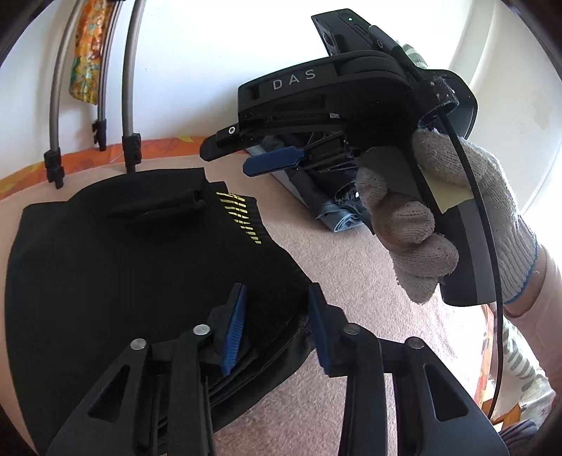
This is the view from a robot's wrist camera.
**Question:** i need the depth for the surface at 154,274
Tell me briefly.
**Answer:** Approximately 12.4 centimeters.

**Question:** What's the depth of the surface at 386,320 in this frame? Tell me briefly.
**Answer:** 18.8 centimeters from the camera.

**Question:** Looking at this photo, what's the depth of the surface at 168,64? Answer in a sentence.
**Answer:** I'd say 20.6 centimeters.

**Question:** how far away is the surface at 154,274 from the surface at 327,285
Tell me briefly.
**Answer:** Approximately 14.7 centimeters.

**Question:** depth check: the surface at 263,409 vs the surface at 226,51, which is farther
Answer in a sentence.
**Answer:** The surface at 226,51 is more distant.

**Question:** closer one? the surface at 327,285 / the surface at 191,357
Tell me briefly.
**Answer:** Looks like the surface at 191,357.

